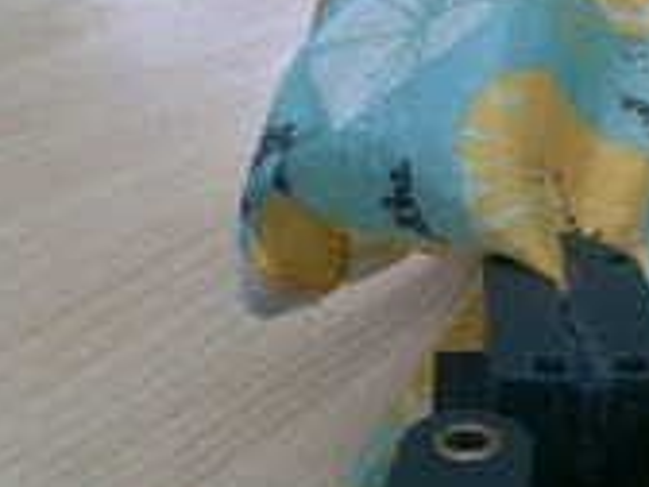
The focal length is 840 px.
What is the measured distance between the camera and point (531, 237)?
0.105 meters

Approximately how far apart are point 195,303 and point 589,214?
0.153 m

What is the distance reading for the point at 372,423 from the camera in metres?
0.222

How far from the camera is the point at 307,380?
0.235 meters

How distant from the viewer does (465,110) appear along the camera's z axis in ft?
0.374

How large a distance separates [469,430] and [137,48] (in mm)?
322

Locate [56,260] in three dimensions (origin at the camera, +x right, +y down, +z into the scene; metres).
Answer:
(-0.082, 0.006, 0.279)

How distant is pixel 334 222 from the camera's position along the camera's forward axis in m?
0.148

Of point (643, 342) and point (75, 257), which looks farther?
point (75, 257)

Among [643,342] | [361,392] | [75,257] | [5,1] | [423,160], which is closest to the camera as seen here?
[643,342]

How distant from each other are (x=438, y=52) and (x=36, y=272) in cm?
18.7

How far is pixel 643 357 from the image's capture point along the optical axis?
0.259 ft

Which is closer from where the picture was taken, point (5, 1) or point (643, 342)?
point (643, 342)

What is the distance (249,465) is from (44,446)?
54mm

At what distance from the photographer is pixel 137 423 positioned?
9.12 inches

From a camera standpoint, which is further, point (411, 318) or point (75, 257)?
point (75, 257)

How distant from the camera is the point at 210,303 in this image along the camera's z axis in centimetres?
26.0

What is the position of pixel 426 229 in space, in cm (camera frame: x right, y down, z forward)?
(1.6, -0.2, 12.5)

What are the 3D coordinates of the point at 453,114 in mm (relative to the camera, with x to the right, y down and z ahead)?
(18, -18, 115)

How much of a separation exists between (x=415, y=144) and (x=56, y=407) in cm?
15.8

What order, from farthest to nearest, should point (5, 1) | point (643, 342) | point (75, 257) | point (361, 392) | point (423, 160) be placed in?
point (5, 1)
point (75, 257)
point (361, 392)
point (423, 160)
point (643, 342)

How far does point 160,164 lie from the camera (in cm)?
30.9

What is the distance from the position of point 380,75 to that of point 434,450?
0.075m
